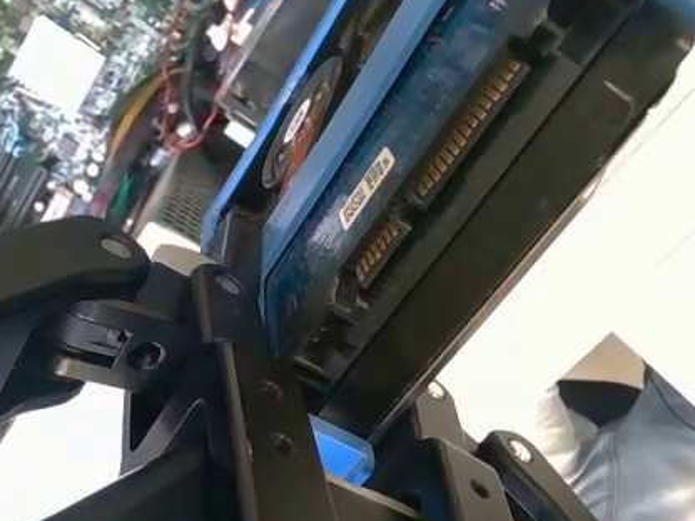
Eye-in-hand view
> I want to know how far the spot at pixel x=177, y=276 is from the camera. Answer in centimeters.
about 11.8cm
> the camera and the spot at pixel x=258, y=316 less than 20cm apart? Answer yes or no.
yes
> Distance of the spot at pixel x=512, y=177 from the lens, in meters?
about 0.102m
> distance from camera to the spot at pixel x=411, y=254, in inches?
about 4.3in
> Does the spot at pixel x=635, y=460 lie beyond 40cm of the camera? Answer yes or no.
yes
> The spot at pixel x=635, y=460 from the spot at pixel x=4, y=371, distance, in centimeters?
about 97.0cm
